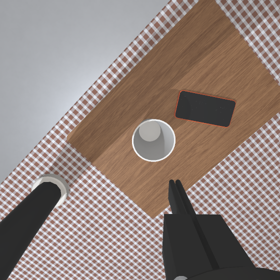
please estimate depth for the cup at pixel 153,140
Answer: Estimated at 50 centimeters.
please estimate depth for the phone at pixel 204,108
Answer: Estimated at 48 centimeters.
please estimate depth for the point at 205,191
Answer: Estimated at 54 centimeters.
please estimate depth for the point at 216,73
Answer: Estimated at 47 centimeters.
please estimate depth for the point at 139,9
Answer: Estimated at 113 centimeters.
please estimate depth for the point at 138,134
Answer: Estimated at 48 centimeters.
